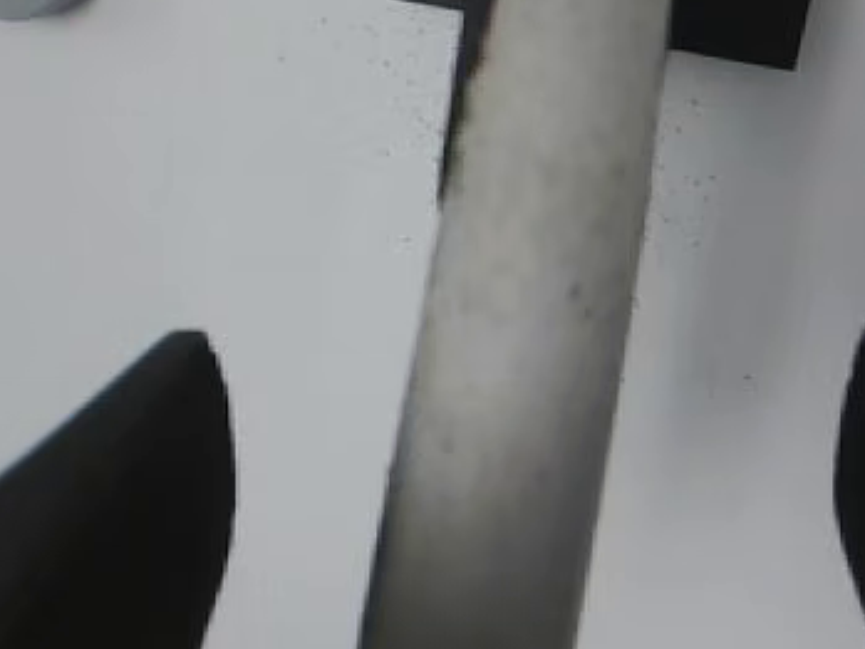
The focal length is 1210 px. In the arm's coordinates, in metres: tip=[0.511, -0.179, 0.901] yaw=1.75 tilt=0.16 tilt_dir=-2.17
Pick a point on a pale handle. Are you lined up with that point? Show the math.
Pale handle: at (546, 268)
Spot straight below the gripper: (538, 424)
Offset right in the picture ≈ 0.002 m
Offset up in the picture ≈ 0.025 m
Picture right, in the arm's axes = (cos(yaw), sin(yaw)) = (cos(1.75), sin(1.75)) = (-0.178, 0.984)
Picture up, in the arm's axes = (-sin(yaw), cos(yaw)) = (-0.984, -0.178)
Move = offset right · picture right + offset up · picture up = 0.002 · (-0.178, 0.984) + 0.025 · (-0.984, -0.178) = (-0.025, -0.002) m
Target = tip + move = (0.511, -0.179) + (-0.025, -0.002) = (0.486, -0.181) m
Distance to move = √((-0.025)² + (-0.002)²) = 0.025 m
Lined up (within 0.02 m)? 0.025 ≥ 0.02, so no
